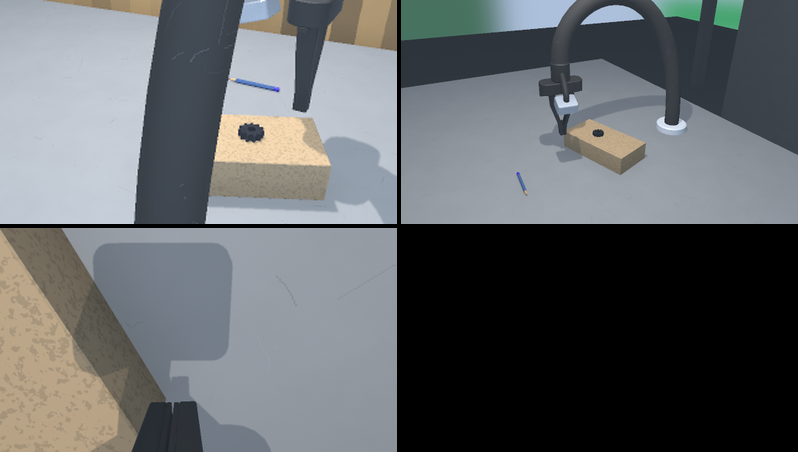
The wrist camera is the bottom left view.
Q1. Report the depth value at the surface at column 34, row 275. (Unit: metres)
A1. 0.107 m

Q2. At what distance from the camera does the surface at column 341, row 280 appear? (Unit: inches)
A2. 6.0 in

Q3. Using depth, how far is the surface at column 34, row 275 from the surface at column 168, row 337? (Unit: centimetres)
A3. 6.9 cm

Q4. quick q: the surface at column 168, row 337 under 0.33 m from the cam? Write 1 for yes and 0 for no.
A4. 1

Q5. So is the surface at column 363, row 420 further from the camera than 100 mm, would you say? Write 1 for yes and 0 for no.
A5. 1

